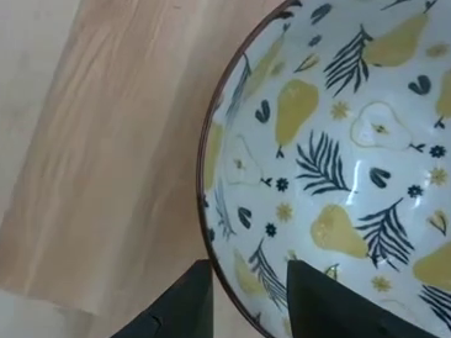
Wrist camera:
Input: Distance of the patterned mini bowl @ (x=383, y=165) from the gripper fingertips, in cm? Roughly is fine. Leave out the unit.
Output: 8
